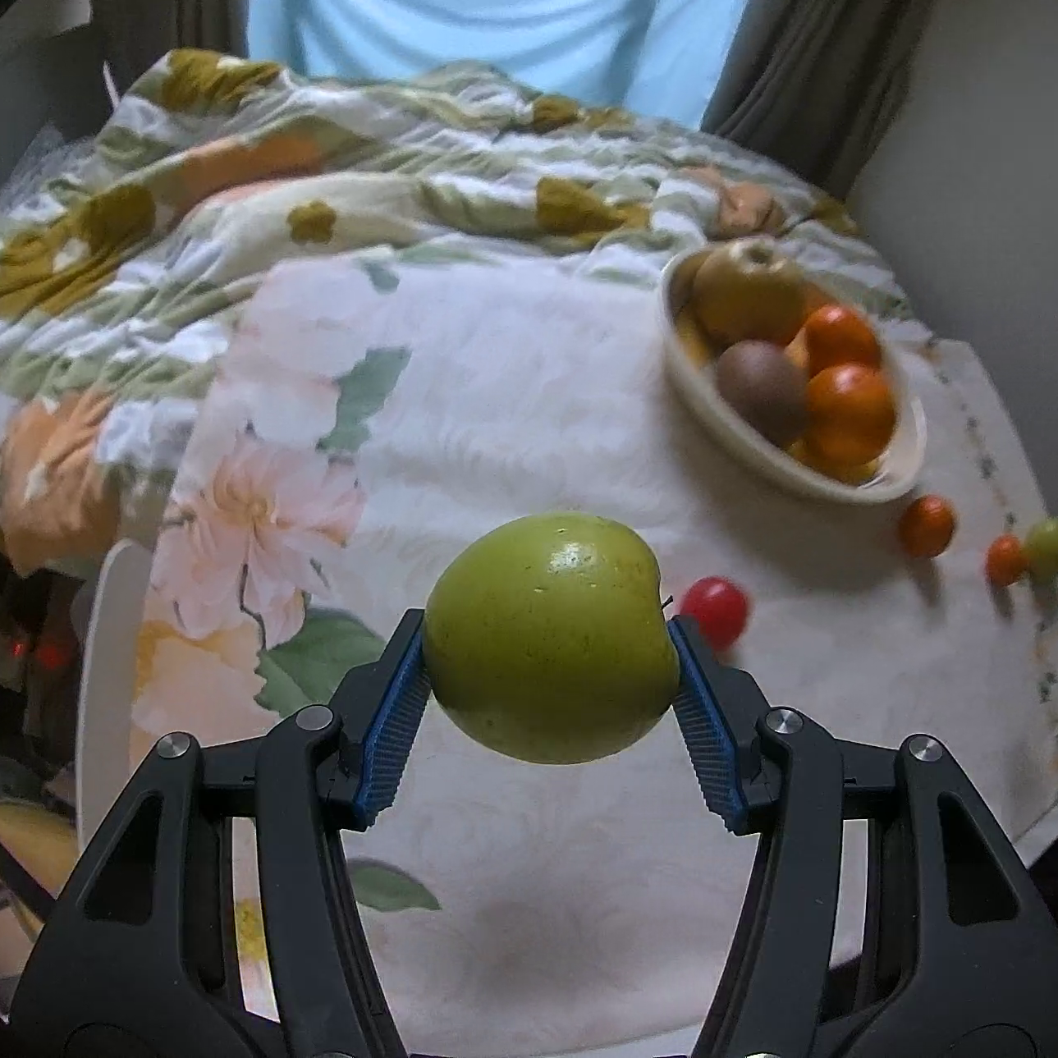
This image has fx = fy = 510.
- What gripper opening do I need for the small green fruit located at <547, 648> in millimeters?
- 46mm.
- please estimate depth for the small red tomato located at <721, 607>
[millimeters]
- 190mm.
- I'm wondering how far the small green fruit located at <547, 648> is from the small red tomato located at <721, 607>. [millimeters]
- 130mm.
